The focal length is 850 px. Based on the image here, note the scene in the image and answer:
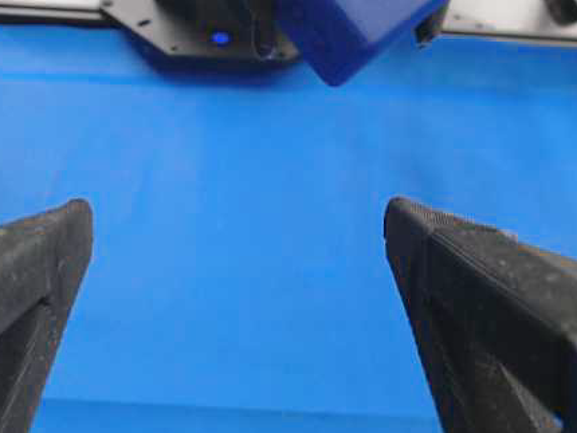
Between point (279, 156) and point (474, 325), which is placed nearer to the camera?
point (474, 325)

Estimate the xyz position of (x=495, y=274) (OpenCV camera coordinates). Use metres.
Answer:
(0.027, 0.008, 0.116)

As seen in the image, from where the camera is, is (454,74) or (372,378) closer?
(372,378)

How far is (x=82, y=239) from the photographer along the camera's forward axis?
0.525ft

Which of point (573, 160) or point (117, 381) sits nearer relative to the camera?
point (117, 381)

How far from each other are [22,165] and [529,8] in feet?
1.492

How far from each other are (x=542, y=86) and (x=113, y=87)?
32.3cm

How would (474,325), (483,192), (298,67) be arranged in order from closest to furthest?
1. (474,325)
2. (483,192)
3. (298,67)

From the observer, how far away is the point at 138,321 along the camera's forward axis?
473 mm

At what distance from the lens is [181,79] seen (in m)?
0.621

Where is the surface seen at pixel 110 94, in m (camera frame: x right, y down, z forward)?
(-0.128, -0.088, 0.605)

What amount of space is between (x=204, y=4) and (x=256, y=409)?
12.41 inches

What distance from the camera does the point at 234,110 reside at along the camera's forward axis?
0.607 metres

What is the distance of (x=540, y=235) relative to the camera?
554 mm

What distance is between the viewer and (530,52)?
65.3 cm

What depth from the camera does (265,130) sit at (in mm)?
595

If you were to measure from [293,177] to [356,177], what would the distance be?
0.042 metres

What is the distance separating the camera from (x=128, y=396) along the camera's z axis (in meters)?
0.440

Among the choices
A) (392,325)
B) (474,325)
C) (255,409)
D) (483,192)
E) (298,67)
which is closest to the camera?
(474,325)

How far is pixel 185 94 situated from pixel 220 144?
0.058 meters

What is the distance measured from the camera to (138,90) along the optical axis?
0.611m

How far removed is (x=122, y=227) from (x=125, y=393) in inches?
4.65

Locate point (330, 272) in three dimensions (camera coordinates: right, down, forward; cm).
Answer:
(2.5, 3.3, 51.3)
